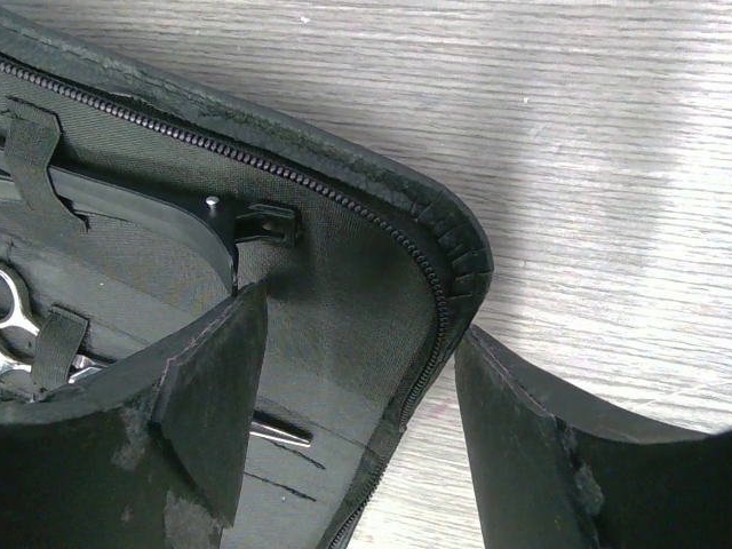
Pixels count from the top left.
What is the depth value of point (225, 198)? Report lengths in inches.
About 5.6 in.
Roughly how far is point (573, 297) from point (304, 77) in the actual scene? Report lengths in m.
About 0.109 m.
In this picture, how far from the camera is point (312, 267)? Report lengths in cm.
About 14.8 cm.
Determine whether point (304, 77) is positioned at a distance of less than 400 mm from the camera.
Yep.
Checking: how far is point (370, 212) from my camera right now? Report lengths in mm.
About 134 mm.
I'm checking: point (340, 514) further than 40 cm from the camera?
Nope.
